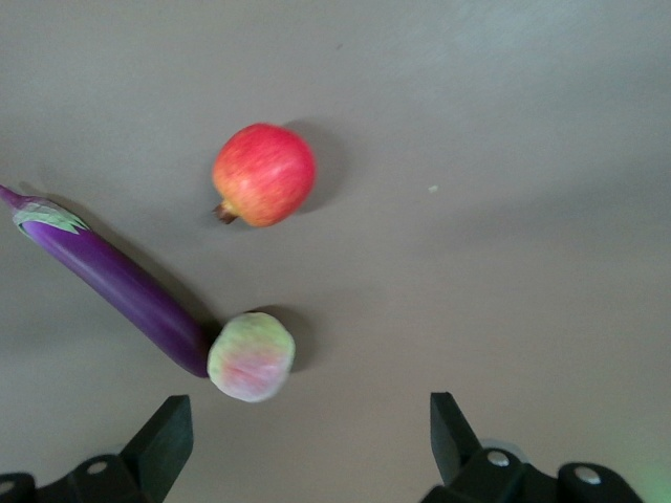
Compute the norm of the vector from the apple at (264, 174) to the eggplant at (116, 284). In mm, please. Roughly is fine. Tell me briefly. Straight line: 173 millimetres.
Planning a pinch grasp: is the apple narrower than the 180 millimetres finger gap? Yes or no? Yes.
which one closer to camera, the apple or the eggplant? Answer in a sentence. The apple sits closer.
